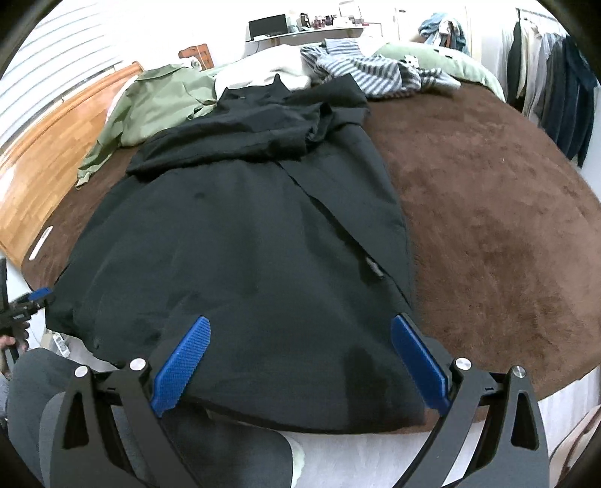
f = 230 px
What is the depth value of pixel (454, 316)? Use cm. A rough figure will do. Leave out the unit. 15
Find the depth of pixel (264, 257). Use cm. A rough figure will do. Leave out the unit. 18
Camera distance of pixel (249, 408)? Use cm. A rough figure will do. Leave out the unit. 11
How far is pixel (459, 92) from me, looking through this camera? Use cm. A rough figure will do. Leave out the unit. 50
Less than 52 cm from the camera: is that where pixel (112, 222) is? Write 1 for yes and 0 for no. 1
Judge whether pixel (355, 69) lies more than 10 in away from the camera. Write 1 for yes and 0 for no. 1
